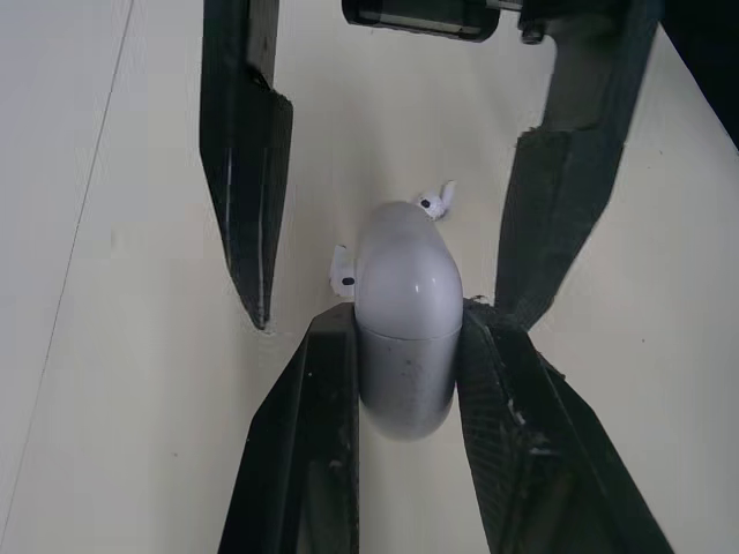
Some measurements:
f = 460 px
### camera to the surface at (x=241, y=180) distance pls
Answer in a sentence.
It's roughly 8.6 centimeters from the lens.

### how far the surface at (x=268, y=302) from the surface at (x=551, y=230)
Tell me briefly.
About 5.9 centimeters apart.

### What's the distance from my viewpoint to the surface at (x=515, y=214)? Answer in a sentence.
Its depth is about 9.9 centimeters.

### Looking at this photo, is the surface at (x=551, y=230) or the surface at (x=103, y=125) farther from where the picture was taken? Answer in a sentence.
The more distant is the surface at (x=103, y=125).

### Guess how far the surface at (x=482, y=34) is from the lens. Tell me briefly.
Depth: 10.9 centimeters.

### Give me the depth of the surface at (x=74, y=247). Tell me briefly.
23.5 centimeters from the camera.

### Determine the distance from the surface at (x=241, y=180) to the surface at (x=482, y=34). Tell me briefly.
Best guess: 6.9 centimeters.

